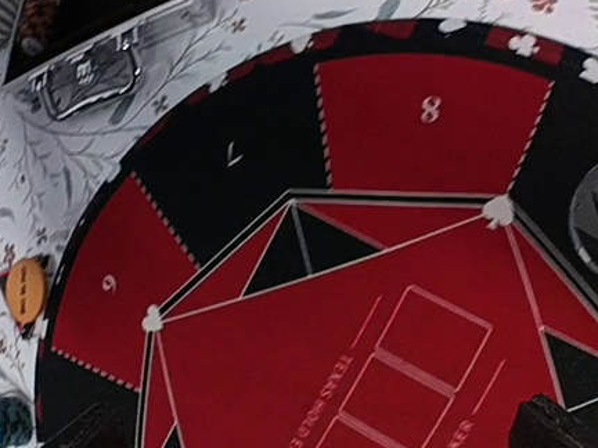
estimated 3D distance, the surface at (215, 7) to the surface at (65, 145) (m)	0.158
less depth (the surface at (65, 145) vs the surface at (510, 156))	surface at (510, 156)
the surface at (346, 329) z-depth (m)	0.229
